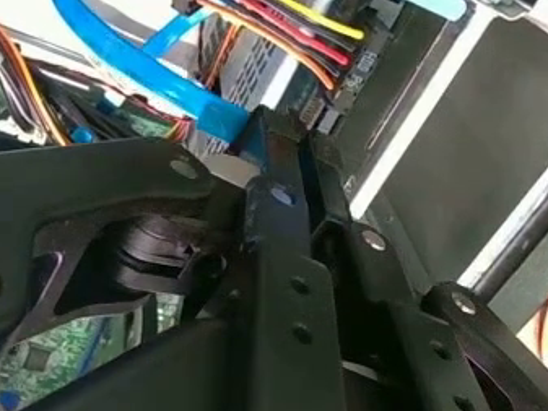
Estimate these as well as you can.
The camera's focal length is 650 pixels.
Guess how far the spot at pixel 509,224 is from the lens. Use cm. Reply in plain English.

The spot at pixel 509,224 sits about 19.5 cm away.

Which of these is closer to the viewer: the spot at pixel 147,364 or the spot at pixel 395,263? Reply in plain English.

The spot at pixel 147,364 is nearer the lens.

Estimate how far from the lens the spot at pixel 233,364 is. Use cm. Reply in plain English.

That's 7.8 cm.

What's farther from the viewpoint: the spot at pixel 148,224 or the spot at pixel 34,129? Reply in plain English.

The farther one is the spot at pixel 34,129.

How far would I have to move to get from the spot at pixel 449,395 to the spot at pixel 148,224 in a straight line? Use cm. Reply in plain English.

Somewhere around 5.2 cm.

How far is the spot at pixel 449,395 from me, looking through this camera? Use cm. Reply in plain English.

Roughly 8.5 cm from the viewpoint.

